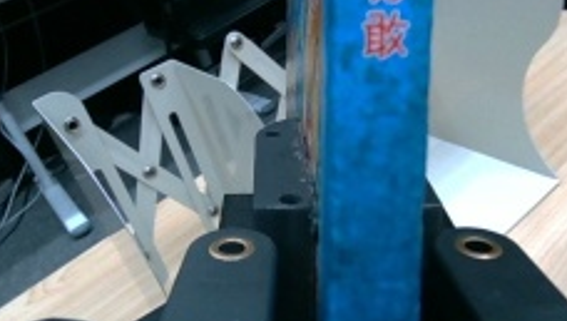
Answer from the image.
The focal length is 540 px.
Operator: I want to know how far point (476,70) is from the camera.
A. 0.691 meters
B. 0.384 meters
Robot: B. 0.384 meters
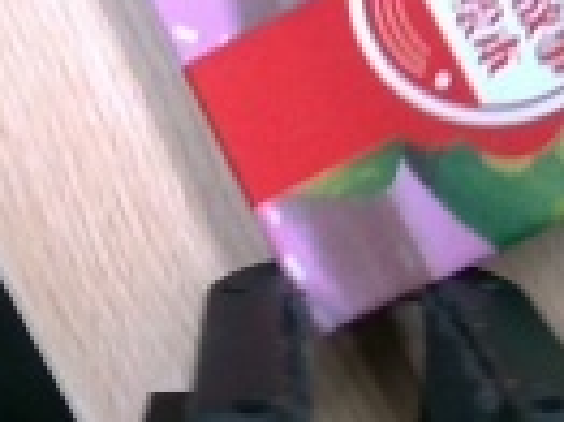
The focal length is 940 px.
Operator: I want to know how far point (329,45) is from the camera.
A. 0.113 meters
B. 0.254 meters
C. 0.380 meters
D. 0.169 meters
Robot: A. 0.113 meters
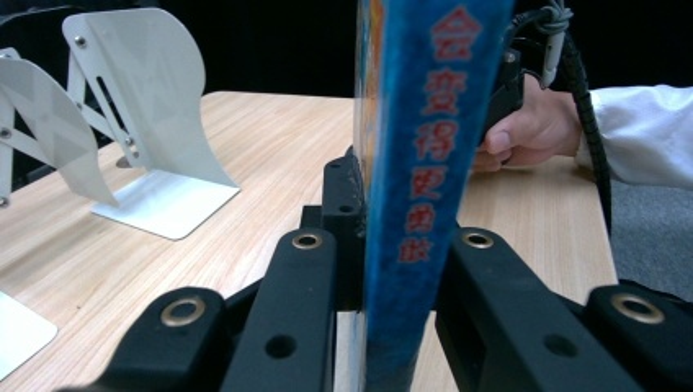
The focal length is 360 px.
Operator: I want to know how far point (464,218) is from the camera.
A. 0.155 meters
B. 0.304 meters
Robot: B. 0.304 meters
